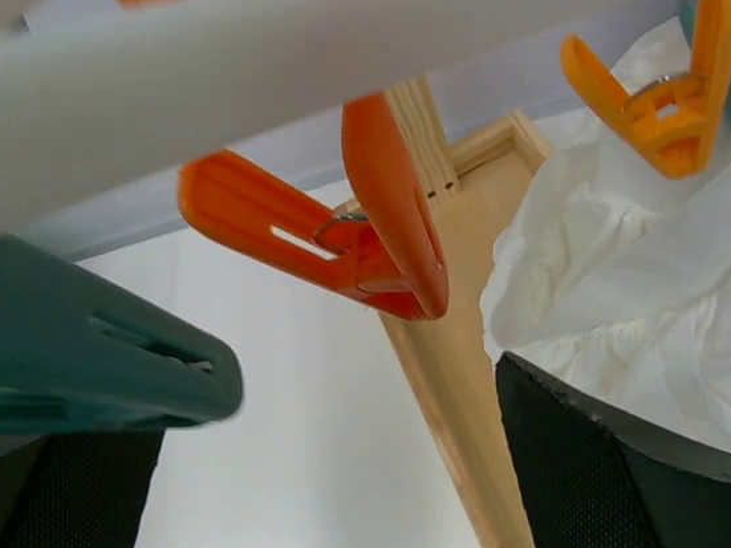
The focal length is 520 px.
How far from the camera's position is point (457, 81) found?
603 mm

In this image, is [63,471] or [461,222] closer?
[63,471]

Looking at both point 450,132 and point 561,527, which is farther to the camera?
point 450,132

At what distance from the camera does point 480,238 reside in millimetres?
583

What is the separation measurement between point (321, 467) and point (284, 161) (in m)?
0.39

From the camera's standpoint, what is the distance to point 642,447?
84 mm

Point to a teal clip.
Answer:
[69,353]

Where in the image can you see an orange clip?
(349, 234)

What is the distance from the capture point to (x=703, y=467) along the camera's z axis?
0.07 m

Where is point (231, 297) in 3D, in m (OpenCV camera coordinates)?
(-0.174, 0.031, 0.667)

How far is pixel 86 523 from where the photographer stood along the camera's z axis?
95mm

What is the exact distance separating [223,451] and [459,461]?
0.896 ft

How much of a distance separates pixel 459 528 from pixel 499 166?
1.286ft

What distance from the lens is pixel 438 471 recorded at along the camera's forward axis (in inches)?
19.29

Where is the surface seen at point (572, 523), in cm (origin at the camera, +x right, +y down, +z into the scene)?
(4.1, 4.9, 10.1)

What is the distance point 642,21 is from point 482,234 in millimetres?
277

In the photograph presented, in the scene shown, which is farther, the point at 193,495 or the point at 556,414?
the point at 193,495

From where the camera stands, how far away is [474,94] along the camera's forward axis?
62.4 centimetres

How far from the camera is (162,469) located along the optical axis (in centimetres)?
58.6
